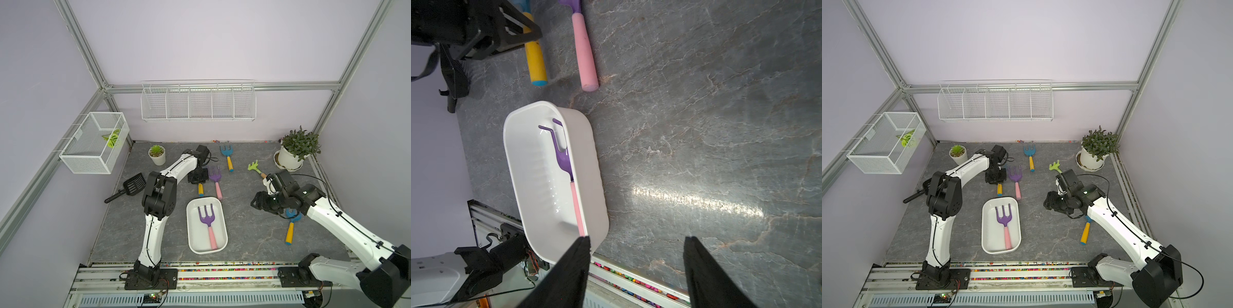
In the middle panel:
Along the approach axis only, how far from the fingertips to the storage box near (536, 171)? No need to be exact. about 22 centimetres
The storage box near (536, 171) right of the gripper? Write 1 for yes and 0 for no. 0
